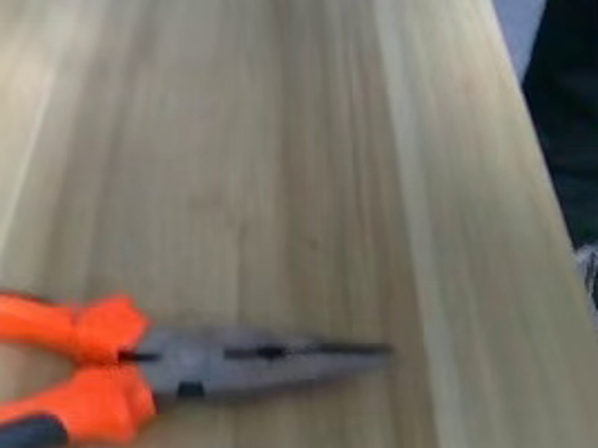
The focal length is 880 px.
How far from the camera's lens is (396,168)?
12.54 inches

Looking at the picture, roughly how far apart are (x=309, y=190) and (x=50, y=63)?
0.130 metres

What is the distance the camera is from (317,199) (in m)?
0.305

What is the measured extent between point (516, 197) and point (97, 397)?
160mm

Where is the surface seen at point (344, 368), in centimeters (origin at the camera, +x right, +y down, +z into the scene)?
(1.2, 4.1, 25.3)

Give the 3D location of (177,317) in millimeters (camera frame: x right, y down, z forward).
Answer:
(-37, 29, 266)

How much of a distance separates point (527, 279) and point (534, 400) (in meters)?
0.045

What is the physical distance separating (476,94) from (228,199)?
114 millimetres

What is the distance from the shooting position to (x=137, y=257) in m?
0.282

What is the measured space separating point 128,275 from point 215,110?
89mm

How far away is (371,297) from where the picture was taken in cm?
27.5

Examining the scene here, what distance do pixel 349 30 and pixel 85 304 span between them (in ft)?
0.599

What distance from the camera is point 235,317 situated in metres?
0.267

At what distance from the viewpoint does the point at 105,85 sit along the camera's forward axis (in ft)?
1.138

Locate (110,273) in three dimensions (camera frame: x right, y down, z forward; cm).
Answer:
(-6.0, 1.6, 27.7)

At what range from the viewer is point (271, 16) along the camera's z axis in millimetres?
387

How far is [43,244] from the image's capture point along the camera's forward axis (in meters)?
0.285

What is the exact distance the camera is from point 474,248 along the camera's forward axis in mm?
292
